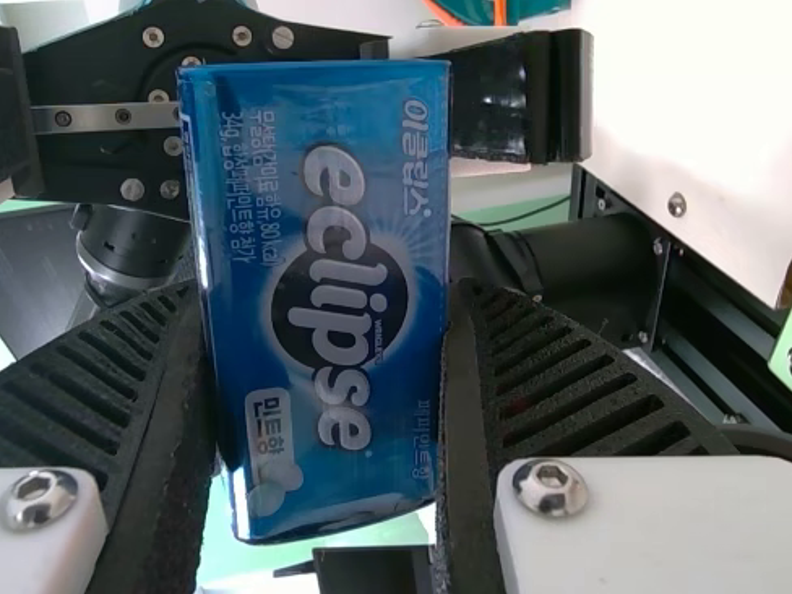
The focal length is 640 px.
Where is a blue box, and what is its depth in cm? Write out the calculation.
Location: (317, 159)
Edge pixels: (312, 61), (342, 528)
Size in pixels = sqrt((342 - 312)^2 + (528 - 61)^2) = 468 px
Physical size ≈ 7.2 cm
Distance from the camera = focal length * physical size / size in pixels = 640 * 7.2 / 468 = 9.8 cm
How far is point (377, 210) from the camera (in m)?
0.09
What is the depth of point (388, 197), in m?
0.09
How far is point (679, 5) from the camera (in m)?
0.34
